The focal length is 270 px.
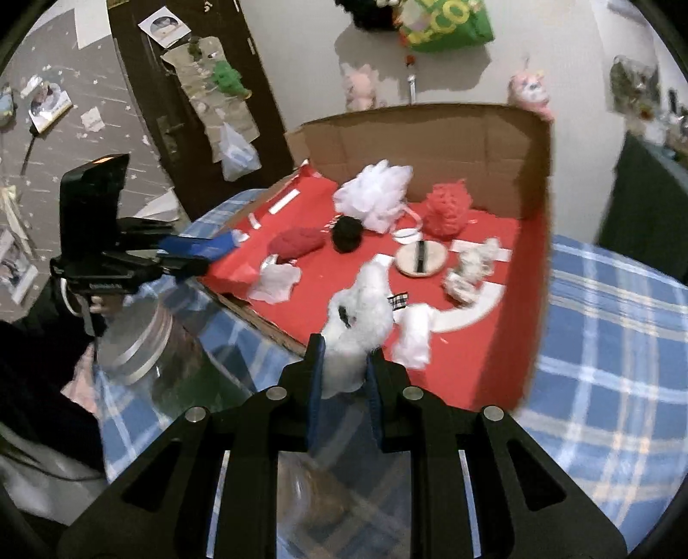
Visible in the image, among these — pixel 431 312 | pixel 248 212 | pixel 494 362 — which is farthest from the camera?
pixel 248 212

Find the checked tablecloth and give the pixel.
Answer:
(602, 344)

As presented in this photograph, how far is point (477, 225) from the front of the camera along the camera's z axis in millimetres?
286

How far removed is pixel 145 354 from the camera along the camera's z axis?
10.2 centimetres

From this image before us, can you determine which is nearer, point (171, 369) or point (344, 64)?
point (171, 369)

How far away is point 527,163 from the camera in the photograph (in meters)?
0.220

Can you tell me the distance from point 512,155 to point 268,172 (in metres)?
1.550

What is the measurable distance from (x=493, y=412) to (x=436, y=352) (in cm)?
12.9

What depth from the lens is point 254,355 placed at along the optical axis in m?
0.229

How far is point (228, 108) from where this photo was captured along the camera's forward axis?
1.160 metres

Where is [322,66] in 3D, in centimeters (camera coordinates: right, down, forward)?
(-9.9, -108.5, 107.5)

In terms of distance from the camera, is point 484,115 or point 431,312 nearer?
point 431,312

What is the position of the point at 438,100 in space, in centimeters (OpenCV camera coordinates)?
(41.4, -74.0, 90.1)

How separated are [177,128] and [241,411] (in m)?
1.466

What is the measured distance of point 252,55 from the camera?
3.794 feet

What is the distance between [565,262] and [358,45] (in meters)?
1.258

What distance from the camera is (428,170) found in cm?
31.1

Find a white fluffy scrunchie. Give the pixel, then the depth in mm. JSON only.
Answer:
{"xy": [361, 318], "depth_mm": 117}

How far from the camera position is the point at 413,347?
0.177 metres
